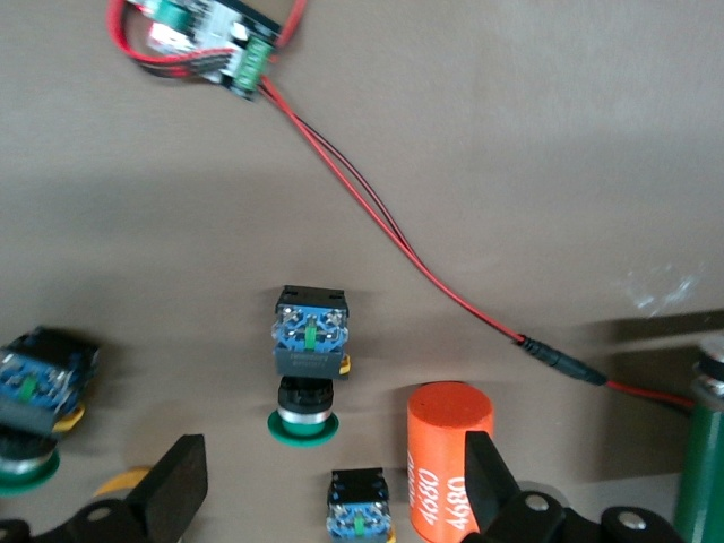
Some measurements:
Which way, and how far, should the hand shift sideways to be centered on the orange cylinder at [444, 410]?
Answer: That's 5.2cm to the right.
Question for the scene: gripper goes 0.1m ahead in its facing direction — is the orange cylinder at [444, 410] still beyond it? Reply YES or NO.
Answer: NO
